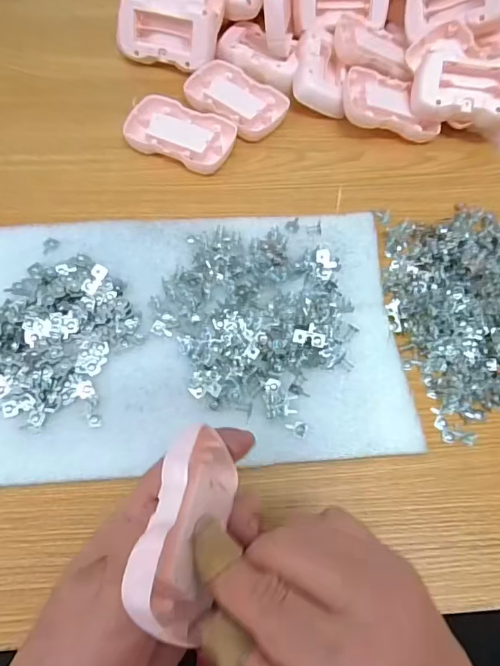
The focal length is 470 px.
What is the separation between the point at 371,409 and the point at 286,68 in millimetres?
322

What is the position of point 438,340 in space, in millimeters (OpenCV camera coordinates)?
(132, 5, 326)

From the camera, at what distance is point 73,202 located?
0.37 m

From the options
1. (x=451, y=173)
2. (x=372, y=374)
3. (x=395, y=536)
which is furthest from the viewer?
(x=451, y=173)

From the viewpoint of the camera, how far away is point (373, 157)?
0.41 meters

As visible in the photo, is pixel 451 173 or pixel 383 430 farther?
pixel 451 173

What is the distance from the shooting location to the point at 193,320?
320 mm

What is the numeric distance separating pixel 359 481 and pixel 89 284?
0.728 ft

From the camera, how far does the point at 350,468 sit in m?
0.29

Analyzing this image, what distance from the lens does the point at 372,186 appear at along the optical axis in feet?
1.30

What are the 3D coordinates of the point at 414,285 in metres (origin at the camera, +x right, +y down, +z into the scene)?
(0.121, -0.035, 0.343)

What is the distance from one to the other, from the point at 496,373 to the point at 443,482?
87 millimetres

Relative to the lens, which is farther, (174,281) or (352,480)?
(174,281)

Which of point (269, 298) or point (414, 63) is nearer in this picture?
point (269, 298)

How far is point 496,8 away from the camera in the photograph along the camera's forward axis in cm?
39.4

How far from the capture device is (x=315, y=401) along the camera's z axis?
0.993 ft

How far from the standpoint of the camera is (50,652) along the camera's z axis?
0.18 metres

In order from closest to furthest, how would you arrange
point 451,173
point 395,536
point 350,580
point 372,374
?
point 350,580, point 395,536, point 372,374, point 451,173

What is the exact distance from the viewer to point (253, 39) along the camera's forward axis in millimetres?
451

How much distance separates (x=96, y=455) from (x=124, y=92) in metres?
0.34

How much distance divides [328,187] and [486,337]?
0.17 metres

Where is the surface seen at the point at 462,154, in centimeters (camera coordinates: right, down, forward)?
(19.1, -16.1, 42.1)

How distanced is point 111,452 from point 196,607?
0.369ft
